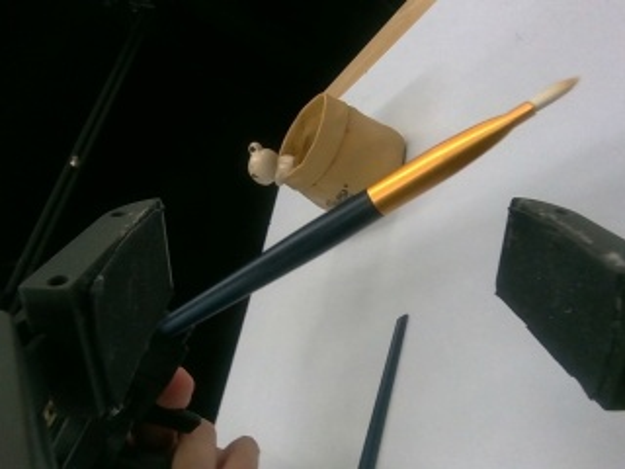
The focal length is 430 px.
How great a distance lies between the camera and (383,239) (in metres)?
0.313

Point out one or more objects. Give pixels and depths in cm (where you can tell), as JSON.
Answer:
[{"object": "cup", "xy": [350, 147], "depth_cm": 29.6}, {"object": "paintbrush", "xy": [436, 155]}]

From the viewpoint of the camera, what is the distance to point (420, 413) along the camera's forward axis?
0.719 ft

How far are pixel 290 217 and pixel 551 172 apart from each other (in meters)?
0.343

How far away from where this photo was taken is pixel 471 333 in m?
0.209

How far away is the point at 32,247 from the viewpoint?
103.0 centimetres

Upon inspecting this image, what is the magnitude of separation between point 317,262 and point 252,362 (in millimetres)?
144

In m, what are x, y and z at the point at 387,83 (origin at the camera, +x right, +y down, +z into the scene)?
(0.071, -0.144, 0.405)

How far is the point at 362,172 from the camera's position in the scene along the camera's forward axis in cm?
30.3

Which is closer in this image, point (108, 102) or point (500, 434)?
point (500, 434)

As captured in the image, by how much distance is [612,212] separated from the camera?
0.169 meters

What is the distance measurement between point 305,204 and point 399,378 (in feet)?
0.902

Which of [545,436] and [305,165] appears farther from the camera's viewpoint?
[305,165]

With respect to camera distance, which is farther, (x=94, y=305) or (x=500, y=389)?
(x=500, y=389)

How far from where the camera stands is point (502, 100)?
25.1 centimetres

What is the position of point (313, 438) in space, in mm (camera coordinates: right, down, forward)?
(1, 145, 301)

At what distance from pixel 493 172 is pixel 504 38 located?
98 mm

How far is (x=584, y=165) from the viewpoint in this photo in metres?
0.187
